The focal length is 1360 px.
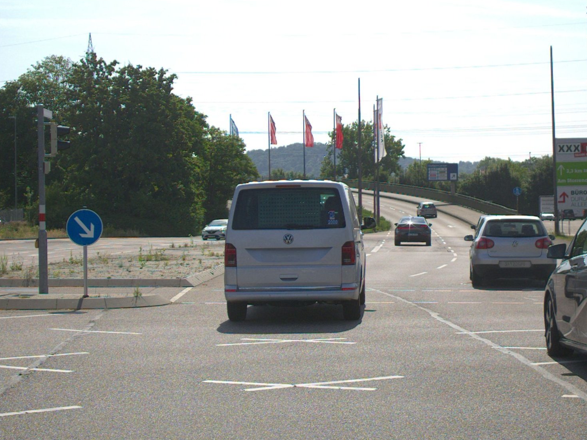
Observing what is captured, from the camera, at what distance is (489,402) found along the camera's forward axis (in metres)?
10.3

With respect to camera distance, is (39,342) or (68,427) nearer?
(68,427)

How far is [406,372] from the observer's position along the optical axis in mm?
12225

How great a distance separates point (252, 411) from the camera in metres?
10.0

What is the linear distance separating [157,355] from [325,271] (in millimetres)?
4254

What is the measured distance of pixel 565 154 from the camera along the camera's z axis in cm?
7911

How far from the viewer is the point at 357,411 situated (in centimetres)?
991

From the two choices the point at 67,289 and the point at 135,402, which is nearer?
the point at 135,402

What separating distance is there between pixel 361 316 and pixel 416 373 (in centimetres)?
595

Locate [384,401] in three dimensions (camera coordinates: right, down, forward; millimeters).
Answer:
(693, 1365, 10319)

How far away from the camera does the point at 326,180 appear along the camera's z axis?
1755 cm

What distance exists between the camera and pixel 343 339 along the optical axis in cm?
1549

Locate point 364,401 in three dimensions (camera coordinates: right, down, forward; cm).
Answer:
(55, 138, 1040)

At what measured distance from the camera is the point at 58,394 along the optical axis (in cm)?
1095

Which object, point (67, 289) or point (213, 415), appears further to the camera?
point (67, 289)

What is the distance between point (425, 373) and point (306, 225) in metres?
5.62

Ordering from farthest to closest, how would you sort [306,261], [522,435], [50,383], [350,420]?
[306,261] → [50,383] → [350,420] → [522,435]

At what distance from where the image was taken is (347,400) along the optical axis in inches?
413

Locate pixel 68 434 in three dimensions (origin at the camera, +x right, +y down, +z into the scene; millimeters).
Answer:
(-1487, 1411, 9000)

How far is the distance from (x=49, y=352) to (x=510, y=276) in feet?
47.9

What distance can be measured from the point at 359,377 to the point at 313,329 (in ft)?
17.3

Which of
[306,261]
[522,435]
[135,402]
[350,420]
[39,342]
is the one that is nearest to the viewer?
[522,435]

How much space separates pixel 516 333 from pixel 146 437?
8322mm
